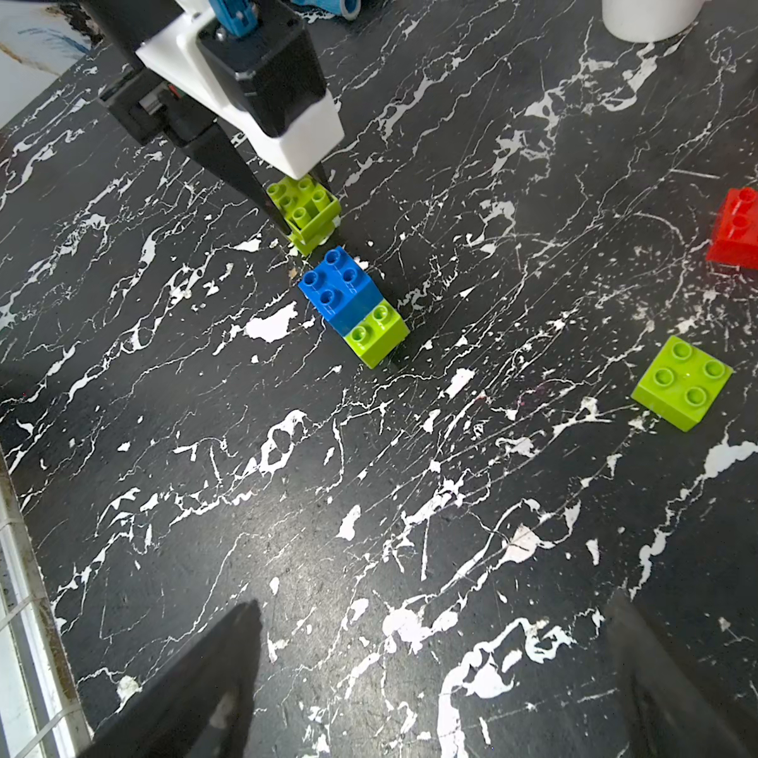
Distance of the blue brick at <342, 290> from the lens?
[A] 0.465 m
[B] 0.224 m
[B]
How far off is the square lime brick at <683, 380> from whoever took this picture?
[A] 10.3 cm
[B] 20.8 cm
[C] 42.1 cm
[B]
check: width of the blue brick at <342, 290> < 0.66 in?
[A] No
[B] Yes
[A]
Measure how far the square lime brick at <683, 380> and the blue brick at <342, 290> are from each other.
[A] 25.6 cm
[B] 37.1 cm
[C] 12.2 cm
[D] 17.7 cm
[D]
